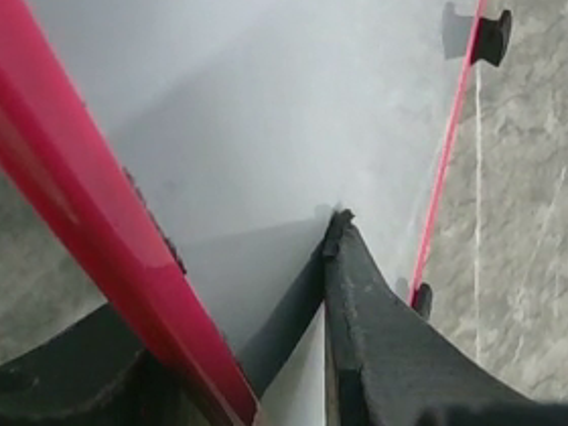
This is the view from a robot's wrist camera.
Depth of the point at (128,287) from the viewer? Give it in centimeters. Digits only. 8
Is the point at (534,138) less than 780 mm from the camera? yes
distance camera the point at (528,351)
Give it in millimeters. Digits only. 436
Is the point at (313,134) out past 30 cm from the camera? no
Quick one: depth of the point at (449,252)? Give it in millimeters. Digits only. 395
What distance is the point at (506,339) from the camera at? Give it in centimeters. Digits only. 42
